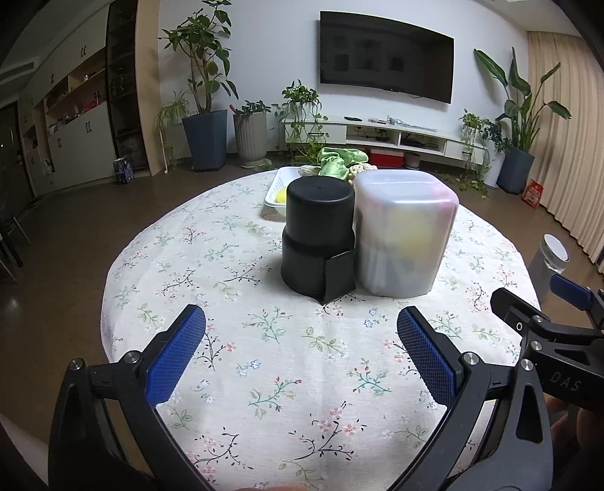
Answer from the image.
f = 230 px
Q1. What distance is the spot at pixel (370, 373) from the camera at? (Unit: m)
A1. ~0.183 m

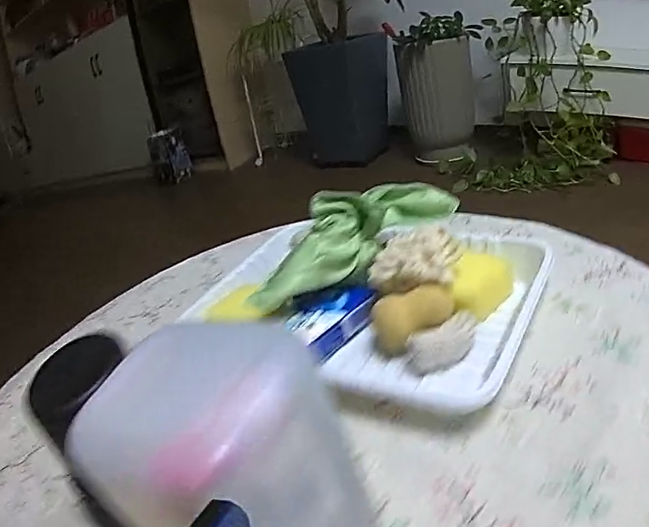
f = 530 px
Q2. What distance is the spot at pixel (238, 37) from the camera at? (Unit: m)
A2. ~2.528 m

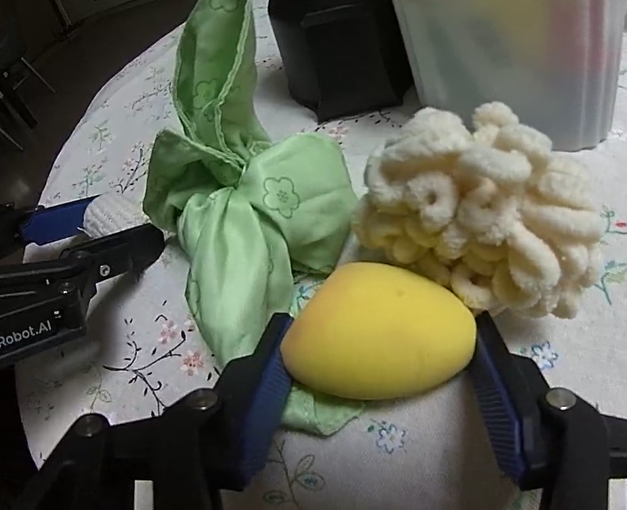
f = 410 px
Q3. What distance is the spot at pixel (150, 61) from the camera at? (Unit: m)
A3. ~0.368 m

